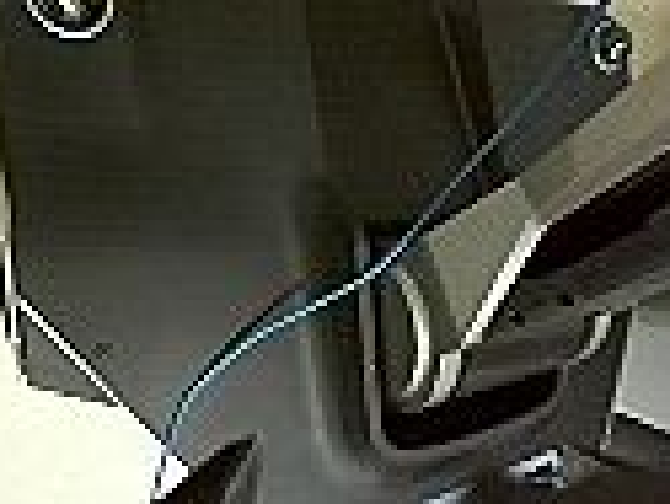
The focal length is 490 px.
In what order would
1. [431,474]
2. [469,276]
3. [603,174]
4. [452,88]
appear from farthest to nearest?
[452,88]
[431,474]
[469,276]
[603,174]

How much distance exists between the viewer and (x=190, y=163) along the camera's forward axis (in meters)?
0.355

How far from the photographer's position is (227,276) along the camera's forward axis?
351 millimetres

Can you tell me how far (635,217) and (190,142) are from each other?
28.7cm

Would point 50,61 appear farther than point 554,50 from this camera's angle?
No

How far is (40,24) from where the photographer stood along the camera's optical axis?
0.321m

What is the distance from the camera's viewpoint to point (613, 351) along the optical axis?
523 mm

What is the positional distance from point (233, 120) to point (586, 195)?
25.0cm

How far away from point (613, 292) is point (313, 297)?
0.196 meters

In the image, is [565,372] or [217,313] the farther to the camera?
[565,372]

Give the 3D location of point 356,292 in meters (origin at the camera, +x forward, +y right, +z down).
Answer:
(0.358, 0.016, 0.030)

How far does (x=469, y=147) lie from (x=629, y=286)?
283mm

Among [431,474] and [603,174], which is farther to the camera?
[431,474]

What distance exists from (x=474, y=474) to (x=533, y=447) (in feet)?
0.255

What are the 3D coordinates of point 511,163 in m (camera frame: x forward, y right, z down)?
(0.487, 0.177, -0.089)

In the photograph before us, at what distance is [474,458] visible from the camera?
1.389 feet

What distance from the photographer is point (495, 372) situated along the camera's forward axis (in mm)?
346

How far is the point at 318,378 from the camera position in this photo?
14.33 inches

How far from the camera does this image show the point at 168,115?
35.4 centimetres

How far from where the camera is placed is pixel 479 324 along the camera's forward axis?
1.007 feet

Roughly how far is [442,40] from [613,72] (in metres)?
0.211

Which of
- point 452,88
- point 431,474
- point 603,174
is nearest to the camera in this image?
point 603,174

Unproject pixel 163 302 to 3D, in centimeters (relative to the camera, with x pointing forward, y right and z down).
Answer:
(33.8, -11.9, 3.5)
